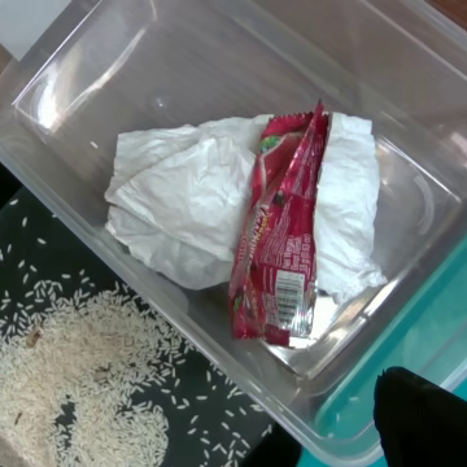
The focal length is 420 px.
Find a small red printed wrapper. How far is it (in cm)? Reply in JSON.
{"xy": [271, 296], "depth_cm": 23.7}
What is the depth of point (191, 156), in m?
0.242
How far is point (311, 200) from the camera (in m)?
0.238
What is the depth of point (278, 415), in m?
0.186
